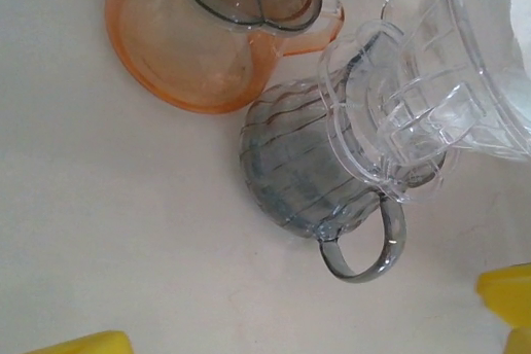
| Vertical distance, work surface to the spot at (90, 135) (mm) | 0 |
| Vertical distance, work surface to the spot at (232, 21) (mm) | 88 |
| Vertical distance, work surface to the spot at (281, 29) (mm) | 87 |
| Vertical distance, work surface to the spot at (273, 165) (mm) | 41 |
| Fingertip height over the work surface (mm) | 151 |
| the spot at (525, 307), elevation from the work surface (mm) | 111 |
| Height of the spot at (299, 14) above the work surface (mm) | 87 |
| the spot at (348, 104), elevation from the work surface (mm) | 98 |
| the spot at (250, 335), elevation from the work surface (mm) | 0 |
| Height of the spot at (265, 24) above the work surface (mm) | 89 |
